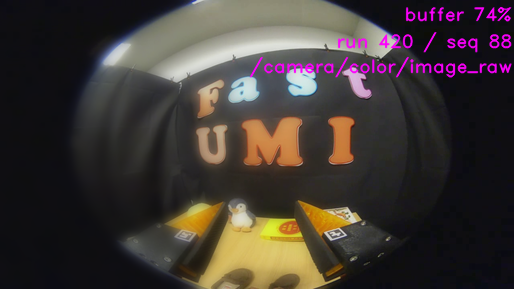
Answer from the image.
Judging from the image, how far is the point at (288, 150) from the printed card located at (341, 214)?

49.8 cm

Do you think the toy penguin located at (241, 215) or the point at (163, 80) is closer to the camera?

the toy penguin located at (241, 215)

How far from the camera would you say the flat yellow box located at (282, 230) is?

50.8 cm

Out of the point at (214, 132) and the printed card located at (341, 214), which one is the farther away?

the point at (214, 132)

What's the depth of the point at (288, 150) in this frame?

73.8 cm

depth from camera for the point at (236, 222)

57.6 cm

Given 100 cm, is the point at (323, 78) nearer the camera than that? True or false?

true

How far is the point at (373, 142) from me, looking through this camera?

55.5 cm

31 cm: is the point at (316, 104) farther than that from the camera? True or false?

true

